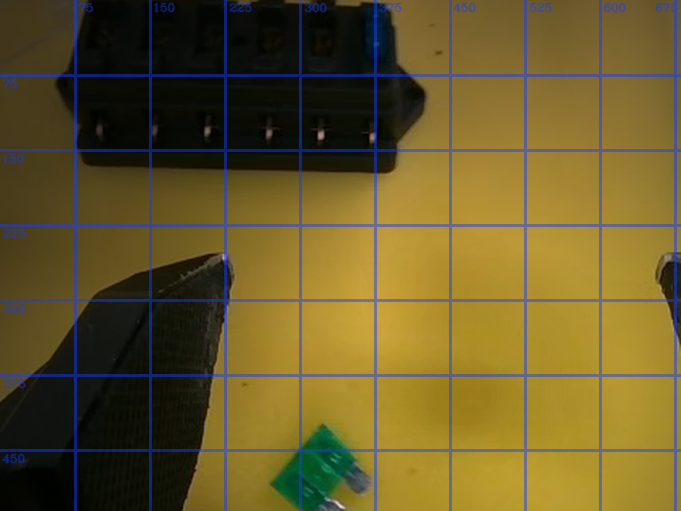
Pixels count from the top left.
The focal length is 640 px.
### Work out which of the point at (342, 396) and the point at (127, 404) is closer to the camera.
the point at (127, 404)

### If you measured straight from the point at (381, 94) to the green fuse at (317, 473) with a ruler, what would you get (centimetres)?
9.7 centimeters

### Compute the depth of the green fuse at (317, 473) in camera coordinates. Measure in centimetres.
14.6 centimeters

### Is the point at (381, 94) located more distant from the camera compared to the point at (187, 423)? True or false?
true

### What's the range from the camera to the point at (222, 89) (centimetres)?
16.8 centimeters

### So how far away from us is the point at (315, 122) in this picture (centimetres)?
17.8 centimeters

